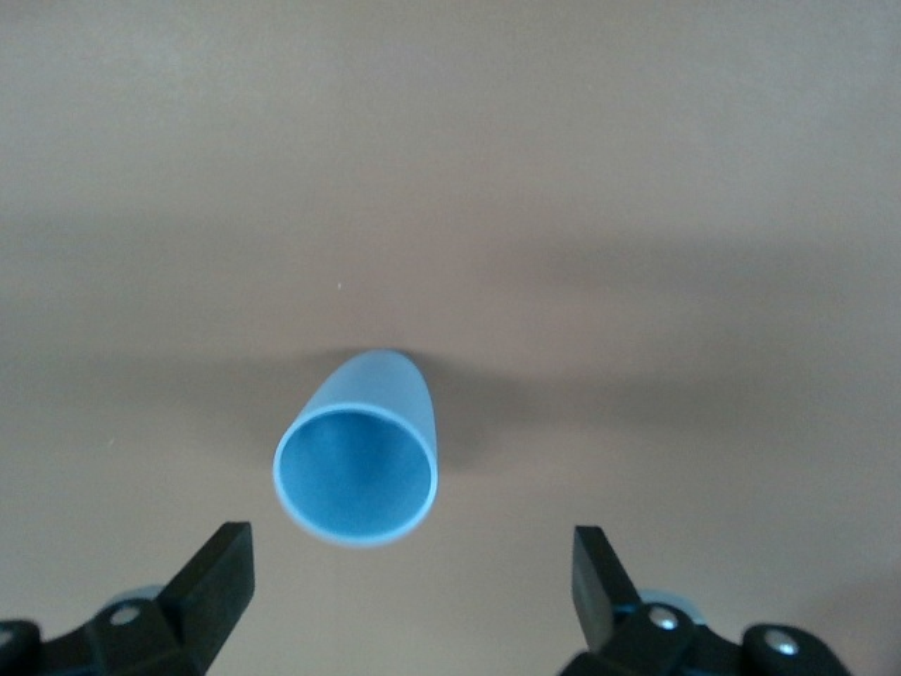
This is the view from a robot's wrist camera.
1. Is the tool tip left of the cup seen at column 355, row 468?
No
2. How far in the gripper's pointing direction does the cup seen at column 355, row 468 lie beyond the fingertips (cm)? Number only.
16
